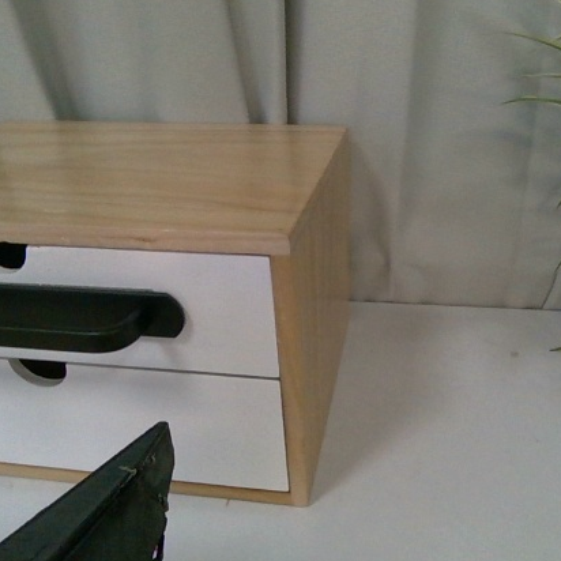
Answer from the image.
The remaining forward travel before the fingers are even with the drawer seen at 225,308 is nineteen centimetres.
The arm's lateral step to align the jaws with the drawer seen at 225,308 is seven centimetres to the left.
